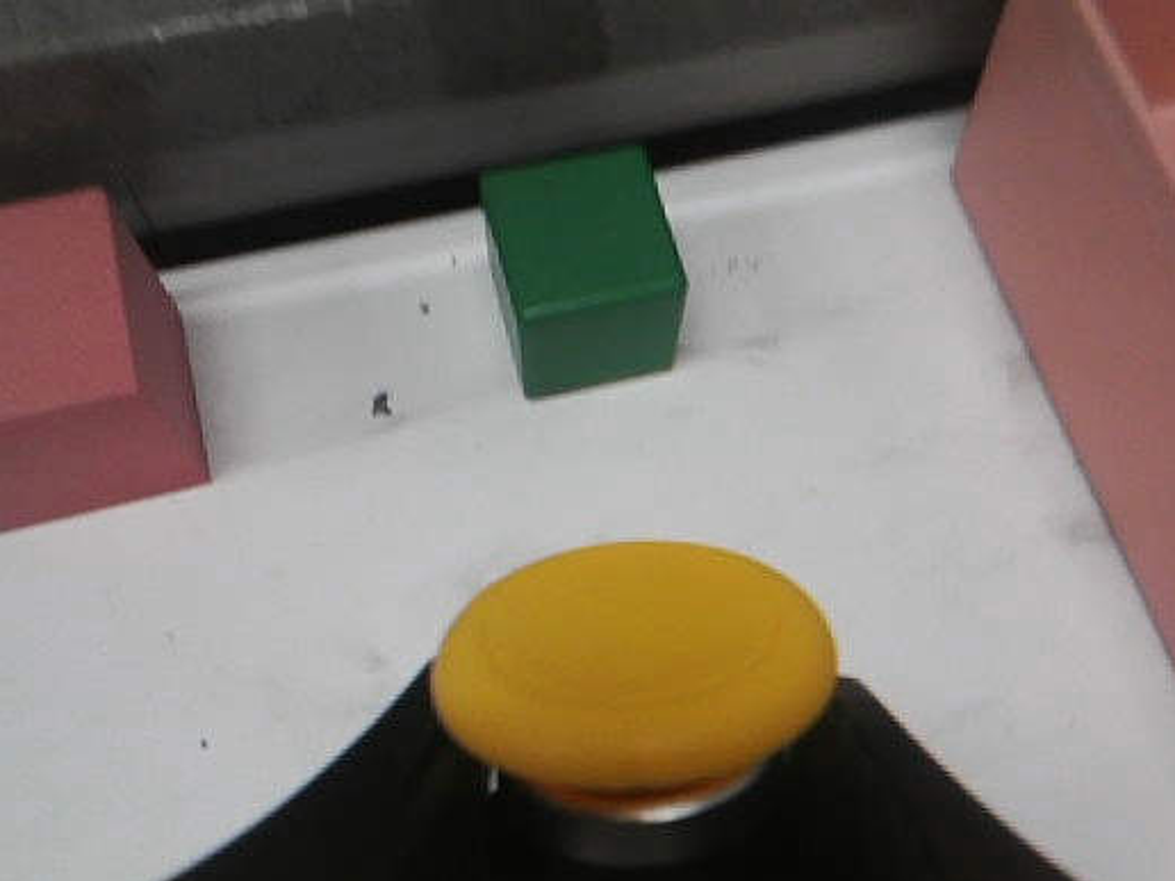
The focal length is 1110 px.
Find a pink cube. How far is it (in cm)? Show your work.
Pixel: (58, 381)
Edge pixels: (18, 204), (74, 513)
Size in pixels = √((74 - 18)² + (513 - 204)²) = 314 px
Actual size ≈ 8.3 cm
Depth = focal length · actual size / size in pixels = 1110 · 8.3 / 314 = 29.3 cm
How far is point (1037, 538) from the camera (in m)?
0.33
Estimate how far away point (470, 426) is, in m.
0.34
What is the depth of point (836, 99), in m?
0.37
